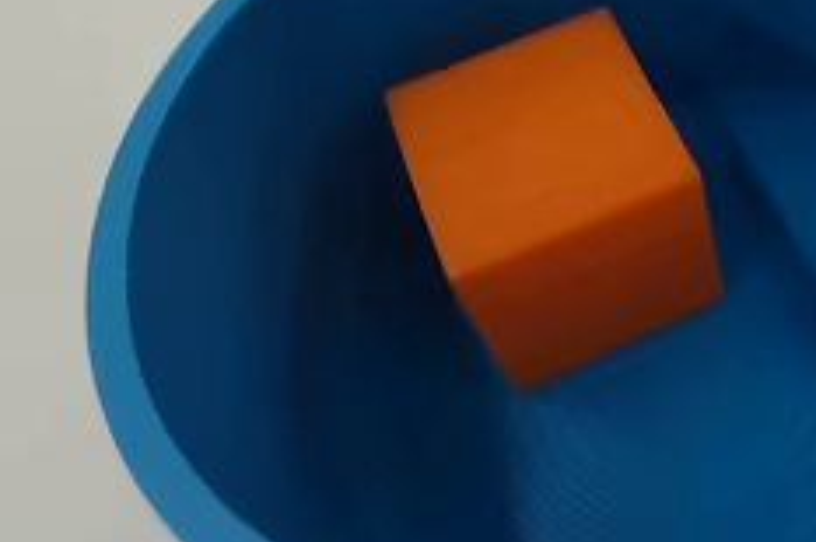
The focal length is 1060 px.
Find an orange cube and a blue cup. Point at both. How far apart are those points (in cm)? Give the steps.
Orange cube: pixel (555, 194), depth ≈ 20.5 cm
Blue cup: pixel (194, 260), depth ≈ 18.5 cm
Offset across the image ≈ 6.3 cm
Depth offset = 20.5 − 18.5 = 2.0 cm
Straight-line distance = √(offset across the image² + depth offset²) = √(6.3² + 2.0²) = 6.6 cm
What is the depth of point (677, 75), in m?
0.262
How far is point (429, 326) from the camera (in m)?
0.245
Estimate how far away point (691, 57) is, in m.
0.258
